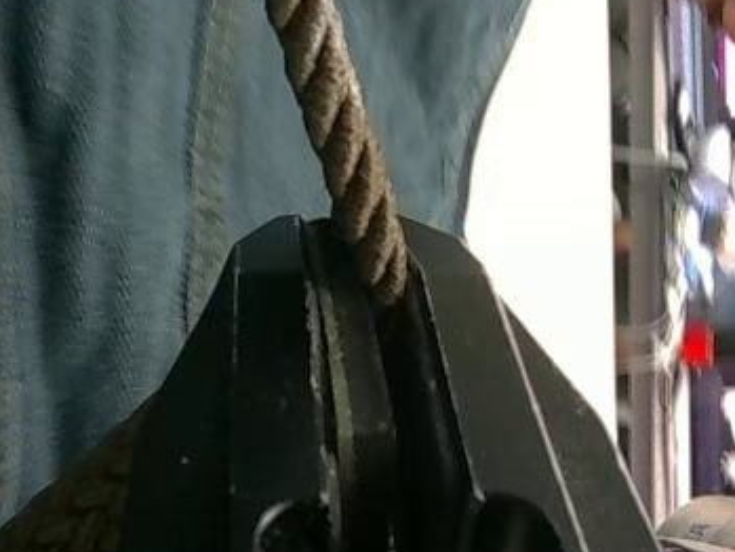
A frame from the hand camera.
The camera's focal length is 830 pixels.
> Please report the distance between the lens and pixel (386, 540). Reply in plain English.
It's 0.066 metres away.
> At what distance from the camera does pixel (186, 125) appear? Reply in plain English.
About 0.191 metres.
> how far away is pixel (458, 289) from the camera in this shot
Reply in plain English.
That's 0.073 metres.
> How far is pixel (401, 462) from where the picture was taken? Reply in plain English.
Around 0.066 metres.
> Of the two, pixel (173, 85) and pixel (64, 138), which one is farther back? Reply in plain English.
Looks like pixel (173, 85).
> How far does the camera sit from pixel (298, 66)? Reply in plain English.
The camera is 0.070 metres from pixel (298, 66).
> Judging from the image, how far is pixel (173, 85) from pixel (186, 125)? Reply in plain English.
The distance is about 0.010 metres.
